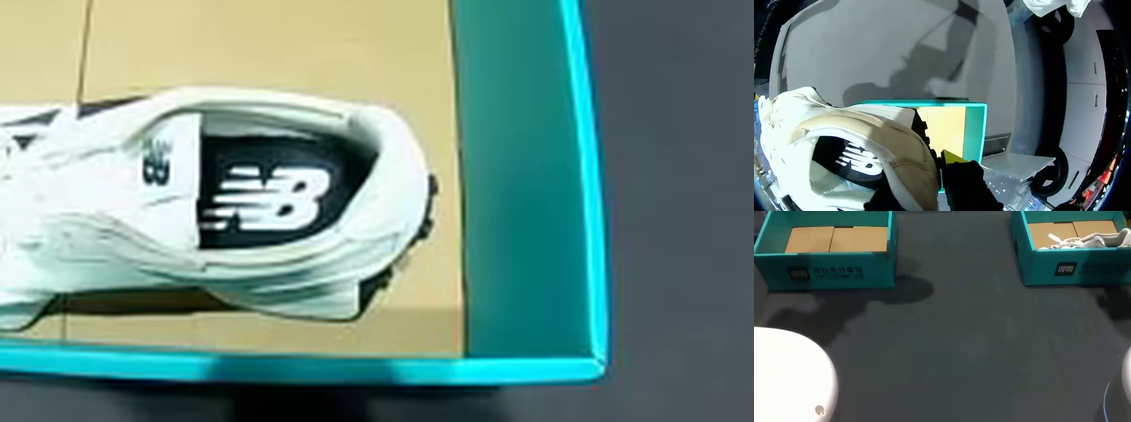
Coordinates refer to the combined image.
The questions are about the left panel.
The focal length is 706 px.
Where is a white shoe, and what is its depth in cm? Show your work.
Location: (118, 201)
Edge pixels: (124, 102), (126, 291)
Span in pixels = √((126 - 124)² + (291 - 102)²) = 189 px
Physical span ≈ 7.4 cm
Distance = focal length · physical span / span in pixels = 706 · 7.4 / 189 = 27.6 cm
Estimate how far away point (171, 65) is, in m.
0.373
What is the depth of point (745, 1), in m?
0.431
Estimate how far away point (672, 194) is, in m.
0.398
